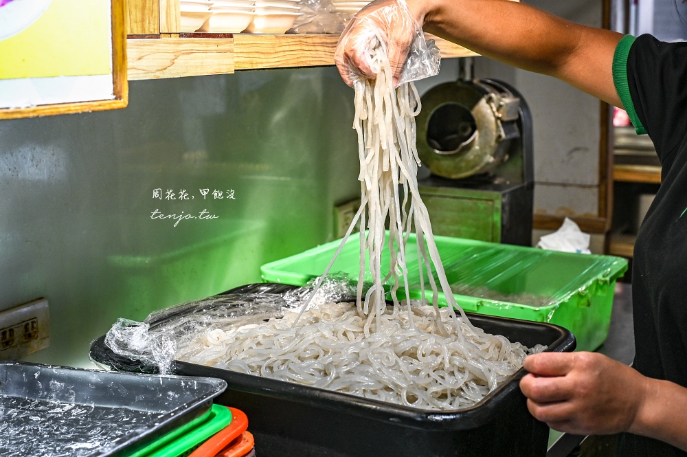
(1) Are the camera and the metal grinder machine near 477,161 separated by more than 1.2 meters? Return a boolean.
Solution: True
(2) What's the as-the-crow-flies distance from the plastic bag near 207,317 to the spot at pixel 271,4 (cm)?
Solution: 42.5 centimeters
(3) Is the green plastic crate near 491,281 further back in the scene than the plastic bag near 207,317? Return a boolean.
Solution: True
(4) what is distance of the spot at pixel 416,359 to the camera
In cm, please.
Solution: 135.0 centimeters
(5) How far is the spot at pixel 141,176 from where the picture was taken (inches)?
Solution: 62.2 inches
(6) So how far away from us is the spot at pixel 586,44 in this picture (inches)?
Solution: 60.4 inches
